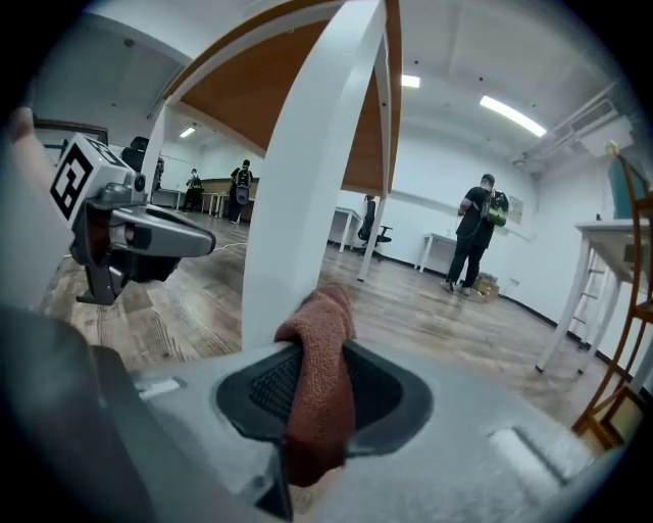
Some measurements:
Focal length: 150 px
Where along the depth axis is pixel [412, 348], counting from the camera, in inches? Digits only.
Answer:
18.8
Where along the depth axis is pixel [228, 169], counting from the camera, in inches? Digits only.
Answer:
170.2
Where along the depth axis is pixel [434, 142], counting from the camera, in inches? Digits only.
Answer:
92.2
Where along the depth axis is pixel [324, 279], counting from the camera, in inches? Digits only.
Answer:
40.4
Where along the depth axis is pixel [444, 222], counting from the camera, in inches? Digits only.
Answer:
103.8
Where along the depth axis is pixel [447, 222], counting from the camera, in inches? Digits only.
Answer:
102.9
